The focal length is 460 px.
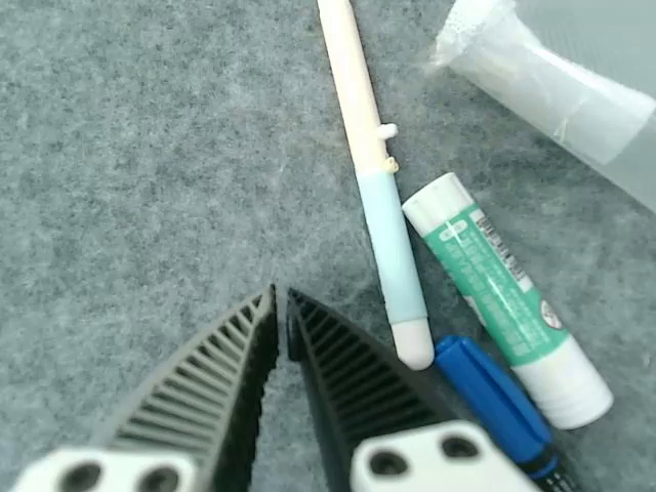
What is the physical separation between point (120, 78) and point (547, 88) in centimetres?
14.3

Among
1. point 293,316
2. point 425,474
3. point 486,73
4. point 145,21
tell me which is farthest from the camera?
point 145,21

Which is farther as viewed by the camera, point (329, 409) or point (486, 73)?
point (486, 73)

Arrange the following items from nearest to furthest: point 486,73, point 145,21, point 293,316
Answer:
1. point 293,316
2. point 486,73
3. point 145,21

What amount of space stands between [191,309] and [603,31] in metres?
0.18

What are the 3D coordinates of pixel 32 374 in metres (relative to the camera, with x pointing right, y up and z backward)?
(-0.090, -0.039, -0.142)

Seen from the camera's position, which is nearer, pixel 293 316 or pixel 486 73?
pixel 293 316

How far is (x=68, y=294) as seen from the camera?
0.485 ft

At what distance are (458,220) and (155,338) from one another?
3.94 inches

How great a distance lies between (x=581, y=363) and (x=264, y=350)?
0.09 metres

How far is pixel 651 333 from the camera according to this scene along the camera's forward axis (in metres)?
0.15

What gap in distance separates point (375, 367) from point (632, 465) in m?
0.10

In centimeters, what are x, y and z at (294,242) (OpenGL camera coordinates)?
(-1.1, 0.2, -15.4)

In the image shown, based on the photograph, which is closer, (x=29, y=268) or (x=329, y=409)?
(x=329, y=409)

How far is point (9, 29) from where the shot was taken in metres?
0.17

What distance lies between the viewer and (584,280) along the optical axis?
0.15 m

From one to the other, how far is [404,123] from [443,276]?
56 millimetres

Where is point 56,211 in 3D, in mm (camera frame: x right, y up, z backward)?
(-90, 12, -154)

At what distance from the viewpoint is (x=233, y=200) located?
15.6 centimetres

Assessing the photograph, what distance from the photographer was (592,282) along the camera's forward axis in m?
0.15

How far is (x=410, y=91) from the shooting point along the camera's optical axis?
0.551 feet

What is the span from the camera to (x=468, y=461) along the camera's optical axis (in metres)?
0.07

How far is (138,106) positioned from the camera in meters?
0.16
